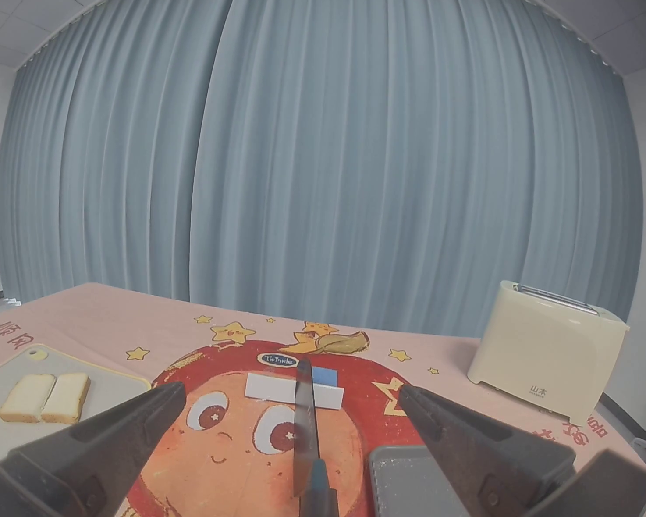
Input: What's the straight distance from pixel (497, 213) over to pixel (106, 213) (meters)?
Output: 2.018 meters
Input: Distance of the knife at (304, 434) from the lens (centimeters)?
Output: 15.7 centimeters
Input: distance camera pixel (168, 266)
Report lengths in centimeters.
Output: 96.2 centimeters
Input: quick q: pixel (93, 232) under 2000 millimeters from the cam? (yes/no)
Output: yes
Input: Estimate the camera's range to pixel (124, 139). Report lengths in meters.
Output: 0.867 meters
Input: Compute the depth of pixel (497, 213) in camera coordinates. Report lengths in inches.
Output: 36.2 inches
